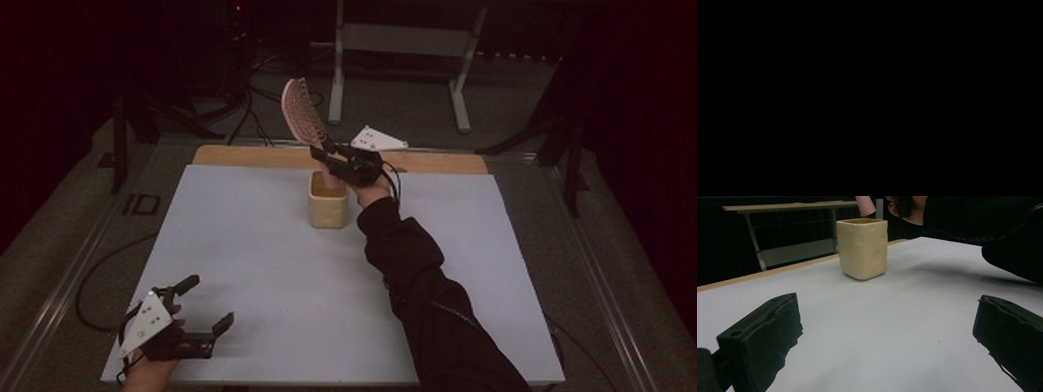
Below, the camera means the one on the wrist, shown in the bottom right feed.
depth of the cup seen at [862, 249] 33.6 centimeters.
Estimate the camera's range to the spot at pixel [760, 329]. 6.5 centimeters.
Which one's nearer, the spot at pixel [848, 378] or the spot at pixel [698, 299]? The spot at pixel [848, 378].
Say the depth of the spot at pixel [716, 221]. 139.3 centimeters.
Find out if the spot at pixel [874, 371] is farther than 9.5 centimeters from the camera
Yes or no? Yes.
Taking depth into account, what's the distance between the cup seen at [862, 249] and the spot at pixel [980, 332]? 27.7 centimeters.
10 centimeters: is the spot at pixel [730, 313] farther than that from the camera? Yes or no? Yes.
